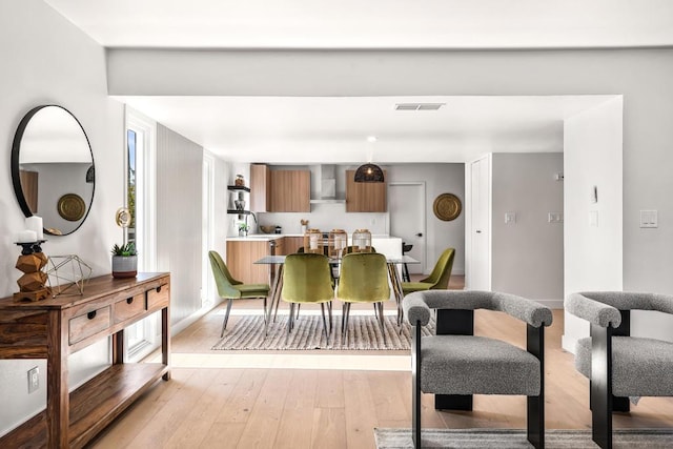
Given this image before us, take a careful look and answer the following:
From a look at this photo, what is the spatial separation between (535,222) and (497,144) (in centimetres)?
136

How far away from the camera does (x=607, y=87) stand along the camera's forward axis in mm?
3408

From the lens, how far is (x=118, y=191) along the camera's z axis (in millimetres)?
3553

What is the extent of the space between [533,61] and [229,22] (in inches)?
84.4

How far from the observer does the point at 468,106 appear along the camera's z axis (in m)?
3.77

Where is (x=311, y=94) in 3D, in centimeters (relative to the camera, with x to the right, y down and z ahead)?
(-18, -95, 344)

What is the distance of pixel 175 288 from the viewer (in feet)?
15.7

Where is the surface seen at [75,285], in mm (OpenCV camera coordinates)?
(-1496, 349, 2711)

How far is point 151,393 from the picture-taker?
3.11m

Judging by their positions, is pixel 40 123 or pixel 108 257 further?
pixel 108 257

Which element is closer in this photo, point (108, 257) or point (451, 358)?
point (451, 358)

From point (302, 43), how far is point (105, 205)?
1.80 metres

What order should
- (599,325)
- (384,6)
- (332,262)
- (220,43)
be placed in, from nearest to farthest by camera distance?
(599,325), (384,6), (220,43), (332,262)

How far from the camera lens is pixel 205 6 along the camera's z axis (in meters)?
2.75

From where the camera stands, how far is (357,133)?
16.2ft

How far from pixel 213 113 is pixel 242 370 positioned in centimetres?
211

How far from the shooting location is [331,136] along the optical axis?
5.16 m

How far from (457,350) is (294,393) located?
1257mm

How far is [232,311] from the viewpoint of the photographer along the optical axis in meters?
6.01

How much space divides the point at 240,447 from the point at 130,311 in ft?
3.45

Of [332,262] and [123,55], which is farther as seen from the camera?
[332,262]

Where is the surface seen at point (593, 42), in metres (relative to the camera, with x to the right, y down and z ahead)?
(1.78, -1.26, 3.28)

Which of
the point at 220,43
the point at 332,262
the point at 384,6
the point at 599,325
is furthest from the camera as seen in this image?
the point at 332,262
